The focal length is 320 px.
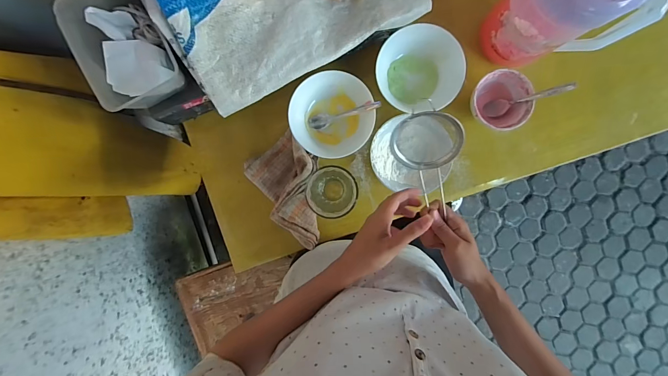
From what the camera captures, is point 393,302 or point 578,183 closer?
point 393,302

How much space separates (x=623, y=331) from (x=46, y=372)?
1.93m

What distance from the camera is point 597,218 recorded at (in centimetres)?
134.2

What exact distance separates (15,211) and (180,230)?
2.172 feet

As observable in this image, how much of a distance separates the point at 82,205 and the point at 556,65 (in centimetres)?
95.9

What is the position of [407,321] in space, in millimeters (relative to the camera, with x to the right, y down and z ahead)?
(77, 139, 336)

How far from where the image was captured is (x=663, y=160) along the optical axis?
4.288 feet

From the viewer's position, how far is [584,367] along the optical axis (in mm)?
1373

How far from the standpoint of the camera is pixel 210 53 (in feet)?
1.47

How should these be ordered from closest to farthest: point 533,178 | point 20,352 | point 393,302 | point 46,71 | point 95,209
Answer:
point 393,302 < point 20,352 < point 46,71 < point 95,209 < point 533,178

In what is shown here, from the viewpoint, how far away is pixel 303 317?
37.9cm

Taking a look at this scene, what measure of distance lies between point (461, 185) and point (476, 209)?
0.85m

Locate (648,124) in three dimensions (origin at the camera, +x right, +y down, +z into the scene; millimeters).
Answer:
(559, -113, 579)

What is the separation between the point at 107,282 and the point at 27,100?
444 millimetres

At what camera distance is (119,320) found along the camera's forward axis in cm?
77.6

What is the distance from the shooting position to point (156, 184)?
87.2 cm

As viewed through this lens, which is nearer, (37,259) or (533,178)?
(37,259)

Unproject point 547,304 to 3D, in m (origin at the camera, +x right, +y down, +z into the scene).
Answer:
(0.903, 0.493, 1.369)

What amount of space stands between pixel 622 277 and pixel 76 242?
191.2cm

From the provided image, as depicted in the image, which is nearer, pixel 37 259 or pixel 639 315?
pixel 37 259

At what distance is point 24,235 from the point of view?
542 millimetres

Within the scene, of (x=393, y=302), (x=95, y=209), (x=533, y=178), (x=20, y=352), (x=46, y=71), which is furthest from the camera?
(x=533, y=178)

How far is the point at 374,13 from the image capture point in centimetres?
47.2
